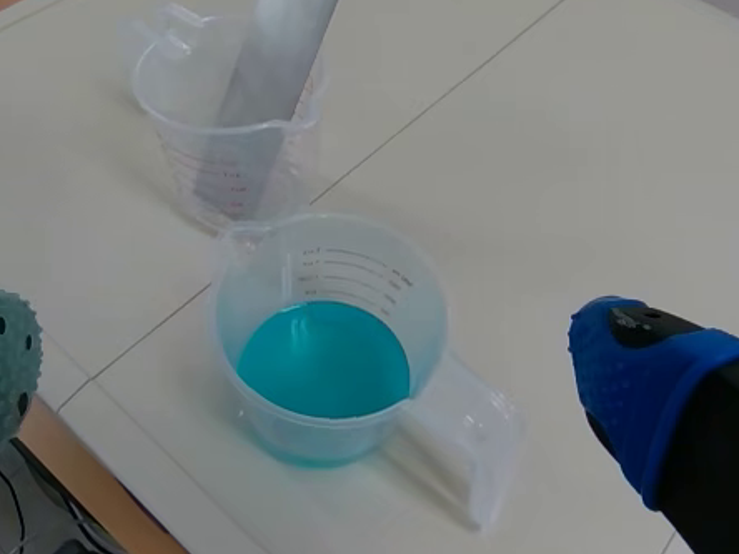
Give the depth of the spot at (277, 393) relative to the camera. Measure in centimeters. 30.3 centimeters
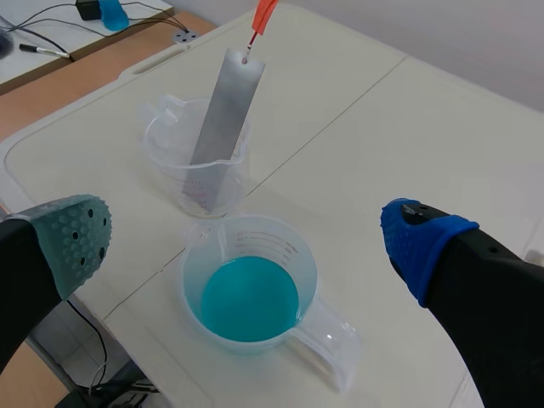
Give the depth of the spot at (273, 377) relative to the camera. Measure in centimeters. 26.5 centimeters
